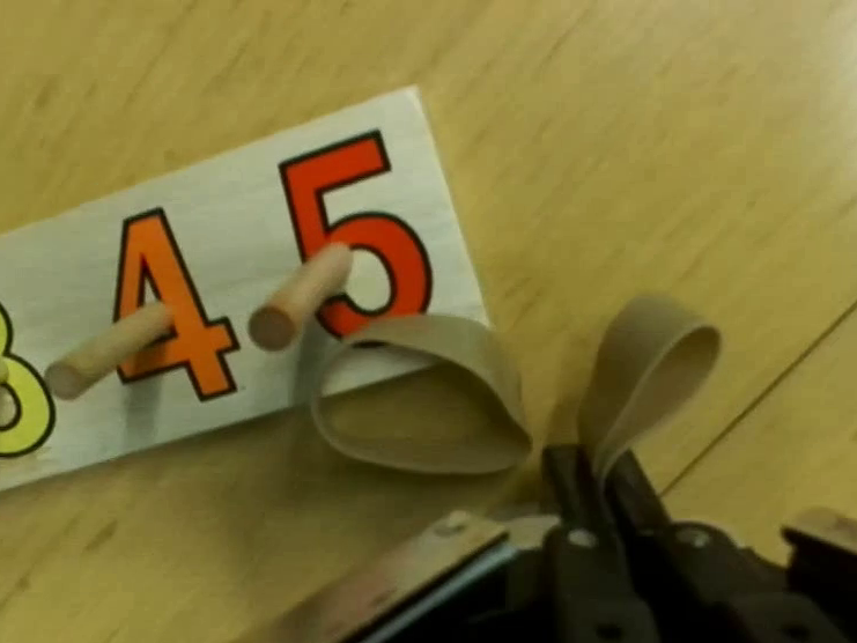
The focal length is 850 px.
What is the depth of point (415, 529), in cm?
20.4
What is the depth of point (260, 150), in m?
0.17
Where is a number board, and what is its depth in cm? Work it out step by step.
Position in the image: (229, 273)
Edge pixels: (27, 226), (107, 460)
Span in pixels = √((107 − 27)² + (460 − 226)²) = 247 px
True span ≈ 5.3 cm
Depth = focal length × true span ÷ span in pixels = 850 × 5.3 ÷ 247 = 18.2 cm
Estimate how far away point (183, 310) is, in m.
0.18
